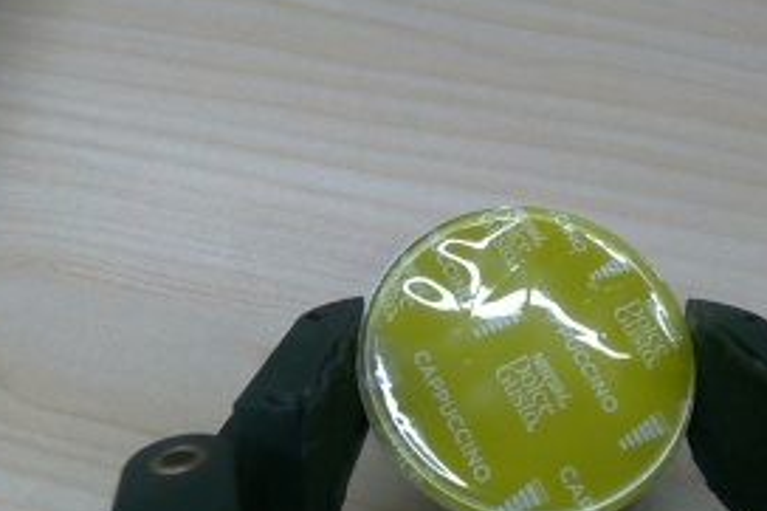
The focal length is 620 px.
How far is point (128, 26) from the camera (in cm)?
17.1
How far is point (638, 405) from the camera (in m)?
0.079
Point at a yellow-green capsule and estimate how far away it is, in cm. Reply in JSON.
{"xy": [523, 345], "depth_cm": 8.0}
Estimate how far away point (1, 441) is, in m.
0.123
